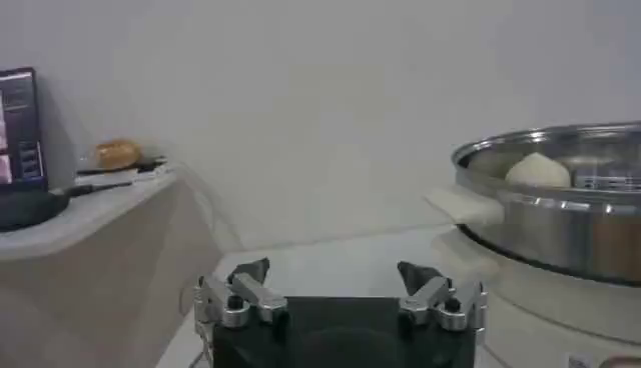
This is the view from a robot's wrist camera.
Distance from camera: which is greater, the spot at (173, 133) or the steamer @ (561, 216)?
spot at (173, 133)

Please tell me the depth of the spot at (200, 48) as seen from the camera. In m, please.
0.671

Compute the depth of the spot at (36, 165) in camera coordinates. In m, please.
0.691

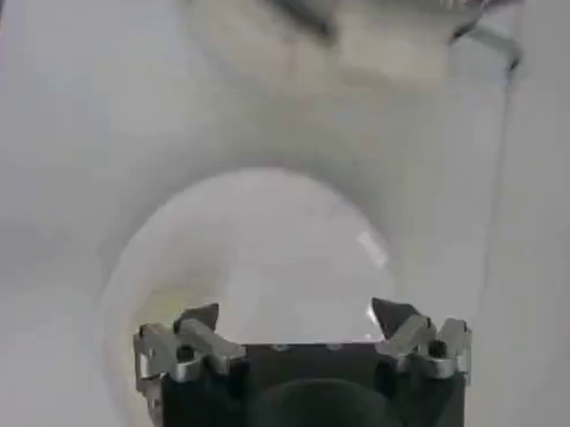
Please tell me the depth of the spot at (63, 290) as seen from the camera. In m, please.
0.349

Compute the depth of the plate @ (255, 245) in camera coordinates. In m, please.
0.403

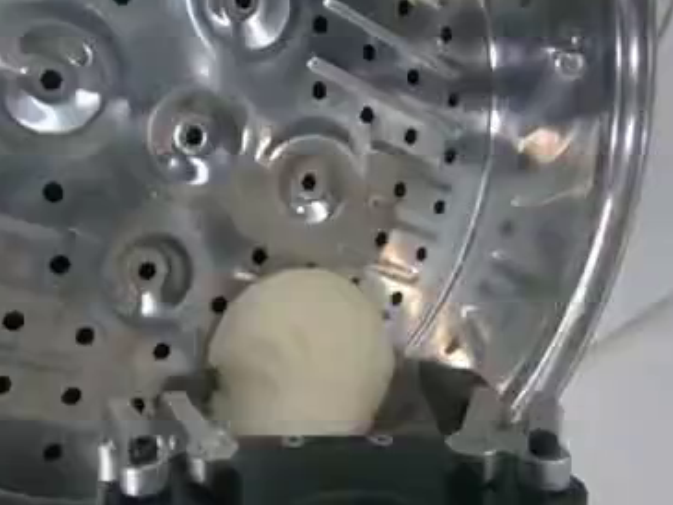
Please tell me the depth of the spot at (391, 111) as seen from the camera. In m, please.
0.253

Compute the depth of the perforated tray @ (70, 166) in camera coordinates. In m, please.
0.197

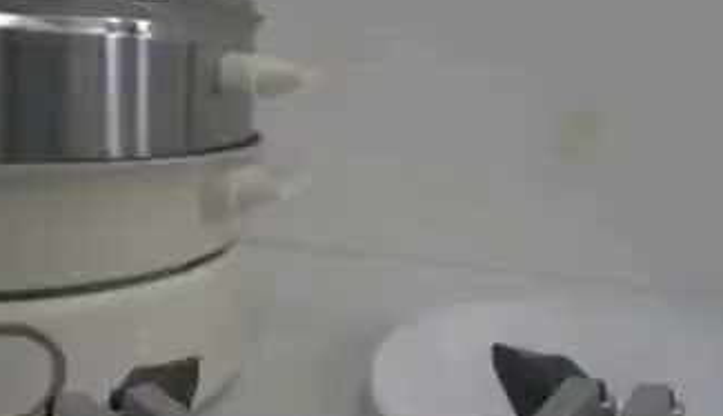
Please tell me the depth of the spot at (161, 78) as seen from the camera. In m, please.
0.335

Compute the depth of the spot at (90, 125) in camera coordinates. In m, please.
0.312

